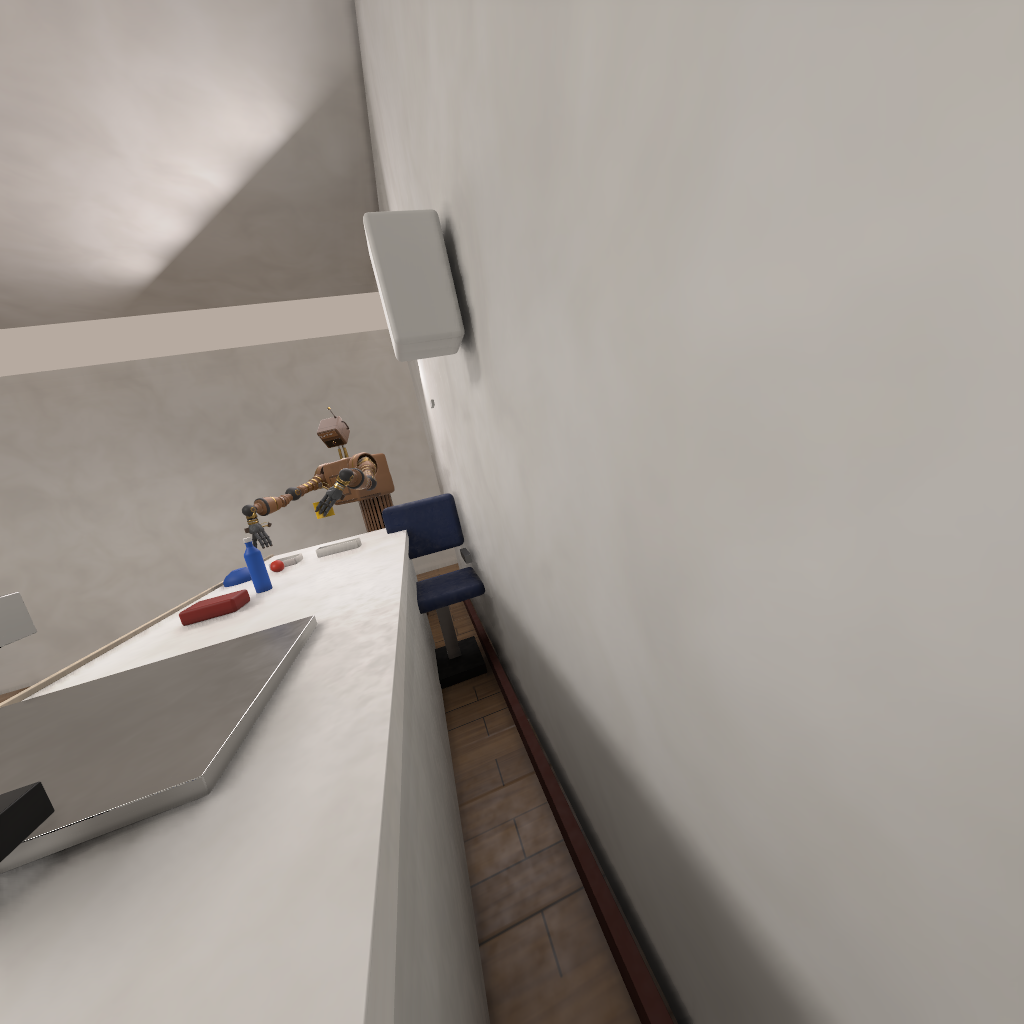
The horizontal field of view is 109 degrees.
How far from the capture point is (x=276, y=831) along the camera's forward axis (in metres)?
0.359

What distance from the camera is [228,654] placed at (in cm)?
78.4

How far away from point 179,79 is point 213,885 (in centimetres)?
263.2

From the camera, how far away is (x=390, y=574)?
125.7 cm

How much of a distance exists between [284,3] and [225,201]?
44.52 inches

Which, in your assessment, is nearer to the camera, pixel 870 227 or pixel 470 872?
pixel 870 227

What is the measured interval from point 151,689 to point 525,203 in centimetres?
106.3

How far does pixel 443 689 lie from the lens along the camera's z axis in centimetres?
210.5

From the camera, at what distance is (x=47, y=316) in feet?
9.003

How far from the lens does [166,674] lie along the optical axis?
0.750 meters

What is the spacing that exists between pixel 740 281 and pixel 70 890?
30.73 inches

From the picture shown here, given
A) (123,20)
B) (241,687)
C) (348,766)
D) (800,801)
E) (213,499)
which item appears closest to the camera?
(800,801)

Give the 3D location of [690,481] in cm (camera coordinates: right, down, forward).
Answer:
(16.6, -2.8, 33.7)

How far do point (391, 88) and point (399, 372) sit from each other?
343.2 cm

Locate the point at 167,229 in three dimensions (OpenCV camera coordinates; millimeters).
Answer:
(-2091, -1715, 2197)

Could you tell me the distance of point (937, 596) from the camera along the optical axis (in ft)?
0.622

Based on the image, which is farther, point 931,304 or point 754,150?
point 754,150

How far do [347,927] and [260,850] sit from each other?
140 millimetres

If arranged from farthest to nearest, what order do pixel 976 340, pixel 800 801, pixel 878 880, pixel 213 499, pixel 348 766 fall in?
1. pixel 213 499
2. pixel 348 766
3. pixel 800 801
4. pixel 878 880
5. pixel 976 340

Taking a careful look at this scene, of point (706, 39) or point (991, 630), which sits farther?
point (706, 39)

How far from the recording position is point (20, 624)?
0.554 meters

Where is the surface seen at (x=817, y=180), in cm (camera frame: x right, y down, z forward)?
(16.4, -17.7, 19.4)

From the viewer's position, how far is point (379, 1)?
39.35 inches
